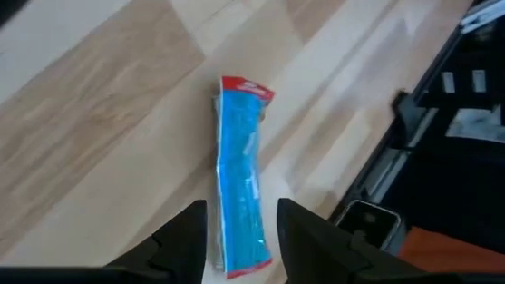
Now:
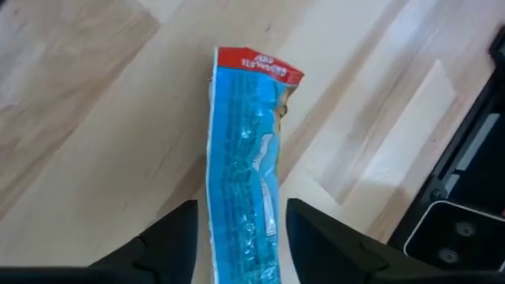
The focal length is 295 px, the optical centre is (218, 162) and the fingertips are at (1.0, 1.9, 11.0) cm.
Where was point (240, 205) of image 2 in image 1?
[237, 178]
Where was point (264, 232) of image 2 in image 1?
[252, 197]
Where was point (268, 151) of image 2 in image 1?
[254, 143]
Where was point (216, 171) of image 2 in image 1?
[224, 155]
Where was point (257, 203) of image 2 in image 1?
[248, 177]
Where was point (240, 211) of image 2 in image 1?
[238, 183]
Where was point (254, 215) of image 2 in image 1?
[246, 184]
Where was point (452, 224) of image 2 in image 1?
[363, 215]
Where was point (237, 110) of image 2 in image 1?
[237, 117]
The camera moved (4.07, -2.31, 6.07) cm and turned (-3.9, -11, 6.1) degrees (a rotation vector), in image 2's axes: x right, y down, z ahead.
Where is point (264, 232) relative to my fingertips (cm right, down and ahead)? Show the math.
Match in image 1: (252, 197)
Lens distortion: small
With the camera's turn undone = (252, 197) rotated by (3.9, 11, -6.1) degrees = (314, 171)
Disparity in y = 171 − 232 = -61 px
Pixels from centre = 171 − 162 = 9 px
Depth = (focal length × move down − pixels from centre × move ahead) ÷ disparity = (295 × (-2.31) − 9 × 6.07) ÷ (-61) = (-681.45 − 54.63) ÷ (-61) = -736.08 ÷ (-61) = 12.1 cm
Right of the camera = (x − centre x) × depth ÷ focal length = (264 − 218) × 12.1 ÷ 295 = 1.9 cm
Down from the camera = (y − centre y) × depth ÷ focal length = (232 − 162) × 12.1 ÷ 295 = 2.9 cm
Offset = (right, down, depth) − fingertips = (1.9, 2.9, 12.1) − (1.0, 1.9, 11.0) = (0.9, 1.0, 1.1) cm
Between the fingers? maybe
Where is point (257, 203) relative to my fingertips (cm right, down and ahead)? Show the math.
Match in image 1: (248, 177)
Lens distortion: small
With the camera's turn undone = (248, 177) rotated by (3.9, 11, -6.1) degrees = (307, 151)
Disparity in y = 151 − 203 = -52 px
Pixels from centre = 151 − 162 = -11 px
Depth = (focal length × move down − pixels from centre × move ahead) ÷ disparity = (295 × (-2.31) − (-11) × 6.07) ÷ (-52) = (-681.45 − (-66.77)) ÷ (-52) = -614.68 ÷ (-52) = 11.8 cm
Right of the camera = (x − centre x) × depth ÷ focal length = (257 − 218) × 11.8 ÷ 295 = 1.6 cm
Down from the camera = (y − centre y) × depth ÷ focal length = (203 − 162) × 11.8 ÷ 295 = 1.6 cm
Offset = (right, down, depth) − fingertips = (1.6, 1.6, 11.8) − (1.0, 1.9, 11.0) = (0.6, -0.3, 0.8) cm
Between the fingers? maybe
